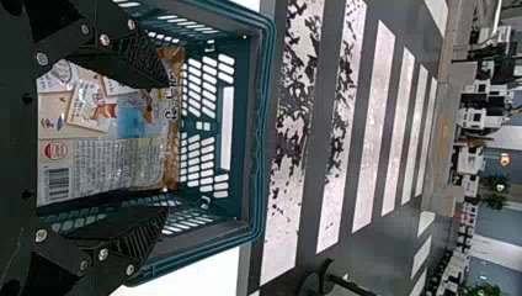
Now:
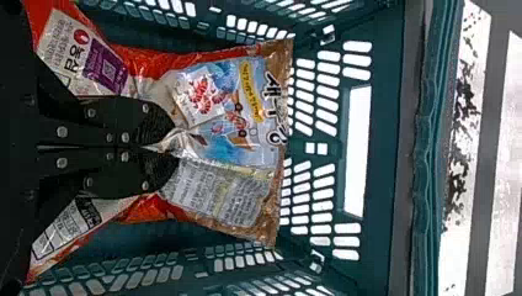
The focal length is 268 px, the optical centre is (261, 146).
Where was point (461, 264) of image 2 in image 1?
[333, 204]
